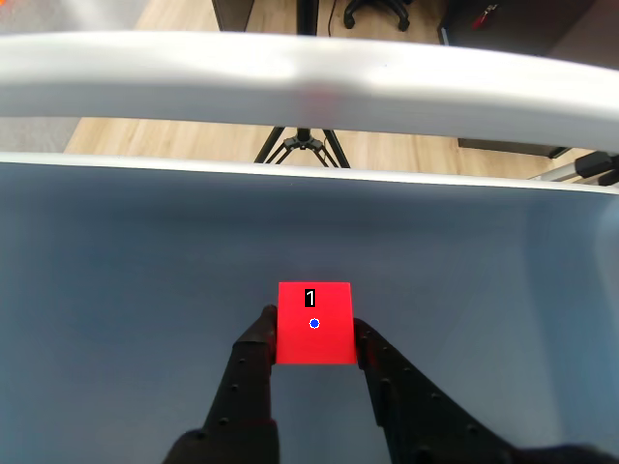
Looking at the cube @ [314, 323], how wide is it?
about 3.7 cm
